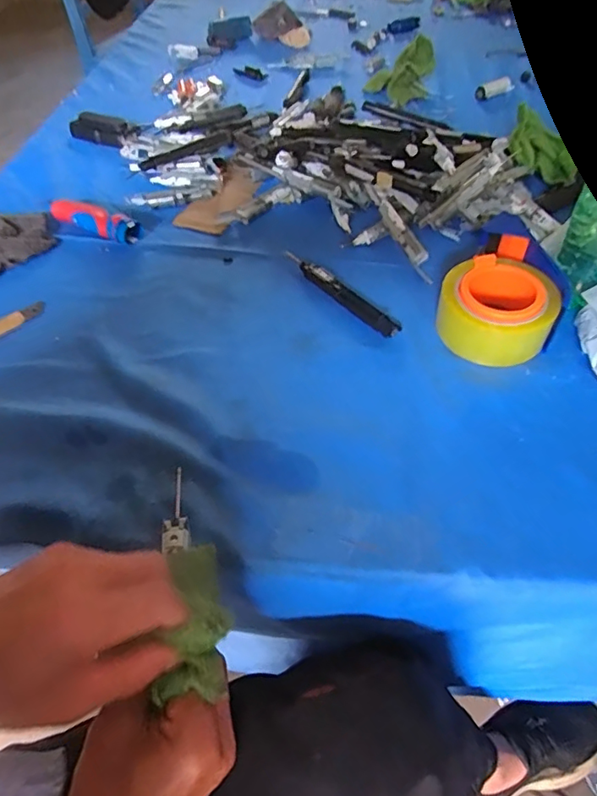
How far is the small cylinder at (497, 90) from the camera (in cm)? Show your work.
Endpoints: (474, 95), (512, 82)
Physical size ≈ 6.6 cm
Apparent size = √((512 − 474)² + (95 − 82)²) = 40 px
Focal length ≈ 520 px
Distance from the camera = focal length × physical size ÷ apparent size = 520 × 6.6 ÷ 40 = 85.8 cm
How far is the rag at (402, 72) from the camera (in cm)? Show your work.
Endpoints: (368, 93), (429, 38)
Physical size ≈ 13.8 cm
Apparent size = √((429 − 368)² + (93 − 38)²) = 82 px
Distance from the camera = focal length × physical size ÷ apparent size = 520 × 13.8 ÷ 82 = 87.5 cm
